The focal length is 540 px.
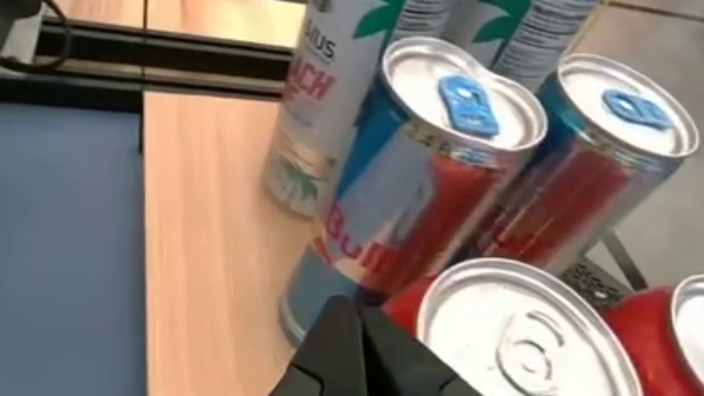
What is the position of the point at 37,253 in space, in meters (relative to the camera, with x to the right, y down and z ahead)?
(-0.168, 0.029, 0.274)

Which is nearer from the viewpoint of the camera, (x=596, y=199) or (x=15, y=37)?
(x=596, y=199)

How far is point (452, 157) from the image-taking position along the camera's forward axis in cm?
15.3

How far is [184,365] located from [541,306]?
15.0 centimetres

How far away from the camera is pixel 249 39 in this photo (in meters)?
0.452

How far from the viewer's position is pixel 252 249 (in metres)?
0.268

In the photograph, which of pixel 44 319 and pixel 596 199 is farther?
pixel 44 319

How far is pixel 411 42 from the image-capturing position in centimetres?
17.1

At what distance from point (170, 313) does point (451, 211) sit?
0.136 metres

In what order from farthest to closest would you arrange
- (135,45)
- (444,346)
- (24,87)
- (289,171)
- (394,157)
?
(135,45), (24,87), (289,171), (394,157), (444,346)

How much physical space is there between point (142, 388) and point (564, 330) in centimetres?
20.0

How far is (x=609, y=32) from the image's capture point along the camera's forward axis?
3079 millimetres

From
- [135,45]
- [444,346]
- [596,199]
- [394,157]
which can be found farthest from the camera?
[135,45]

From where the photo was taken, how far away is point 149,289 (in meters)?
0.236

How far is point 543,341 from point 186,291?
0.548ft

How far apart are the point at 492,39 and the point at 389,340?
0.184 metres

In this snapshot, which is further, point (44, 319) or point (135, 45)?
point (135, 45)

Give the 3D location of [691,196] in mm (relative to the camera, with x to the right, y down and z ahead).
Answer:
(1326, -1, 2216)

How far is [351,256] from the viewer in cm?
18.6

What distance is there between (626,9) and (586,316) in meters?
3.786

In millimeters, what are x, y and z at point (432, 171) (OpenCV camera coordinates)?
(23, -7, 157)

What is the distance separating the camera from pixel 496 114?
164 millimetres

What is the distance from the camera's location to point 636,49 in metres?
3.035
